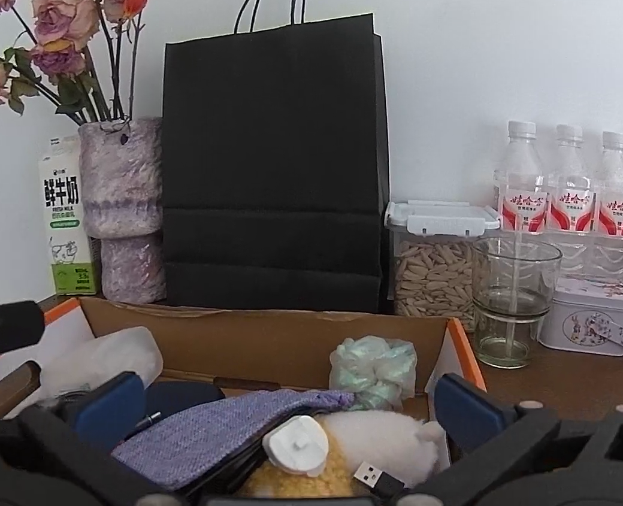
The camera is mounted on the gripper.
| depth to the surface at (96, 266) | 600 millimeters |
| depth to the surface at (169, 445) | 226 millimeters |
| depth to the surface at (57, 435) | 69 millimeters |
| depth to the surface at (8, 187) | 712 millimeters |
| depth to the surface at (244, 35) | 448 millimeters |
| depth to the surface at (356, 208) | 443 millimeters |
